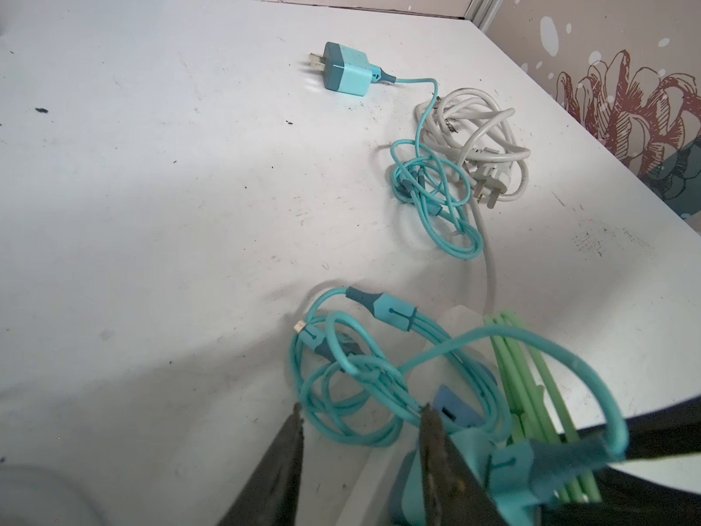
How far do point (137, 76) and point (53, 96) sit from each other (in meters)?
0.056

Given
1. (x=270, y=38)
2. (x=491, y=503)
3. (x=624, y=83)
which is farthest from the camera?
(x=624, y=83)

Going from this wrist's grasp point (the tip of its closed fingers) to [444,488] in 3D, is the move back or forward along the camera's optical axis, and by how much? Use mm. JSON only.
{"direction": "back", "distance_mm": 28}

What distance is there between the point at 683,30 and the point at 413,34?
37.4cm

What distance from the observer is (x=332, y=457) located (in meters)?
0.150

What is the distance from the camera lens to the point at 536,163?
0.358 meters

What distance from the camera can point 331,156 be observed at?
0.837 ft

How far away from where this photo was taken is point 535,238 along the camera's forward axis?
0.285 m

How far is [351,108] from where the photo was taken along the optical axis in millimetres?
298

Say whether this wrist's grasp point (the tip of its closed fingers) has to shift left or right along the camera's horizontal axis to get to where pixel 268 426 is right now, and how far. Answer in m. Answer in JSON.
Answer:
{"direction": "left", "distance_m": 0.042}

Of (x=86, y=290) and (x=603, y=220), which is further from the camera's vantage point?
(x=603, y=220)

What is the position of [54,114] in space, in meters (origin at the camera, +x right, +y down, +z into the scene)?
(-0.194, -0.091, 0.198)

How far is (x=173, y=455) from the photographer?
13.4cm

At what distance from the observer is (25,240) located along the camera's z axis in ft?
0.516

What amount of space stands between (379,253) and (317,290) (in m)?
0.057

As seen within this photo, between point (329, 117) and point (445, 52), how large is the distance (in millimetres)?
286

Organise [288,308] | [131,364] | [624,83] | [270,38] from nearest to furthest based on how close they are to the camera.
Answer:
1. [131,364]
2. [288,308]
3. [270,38]
4. [624,83]

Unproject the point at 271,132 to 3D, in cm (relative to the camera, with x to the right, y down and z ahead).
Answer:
(-6.6, -10.3, 24.8)

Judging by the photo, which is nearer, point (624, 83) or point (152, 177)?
point (152, 177)

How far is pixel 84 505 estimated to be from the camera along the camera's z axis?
0.120 metres

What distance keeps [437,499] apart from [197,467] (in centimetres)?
11.2

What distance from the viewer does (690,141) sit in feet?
1.385

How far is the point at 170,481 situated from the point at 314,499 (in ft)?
0.206

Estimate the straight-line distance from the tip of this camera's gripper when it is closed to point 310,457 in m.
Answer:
0.070

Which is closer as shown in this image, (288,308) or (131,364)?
(131,364)

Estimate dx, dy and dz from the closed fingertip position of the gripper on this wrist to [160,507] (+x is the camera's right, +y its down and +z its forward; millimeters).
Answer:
(-80, 45, 30)

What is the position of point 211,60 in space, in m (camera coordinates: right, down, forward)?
(-0.127, -0.174, 0.271)
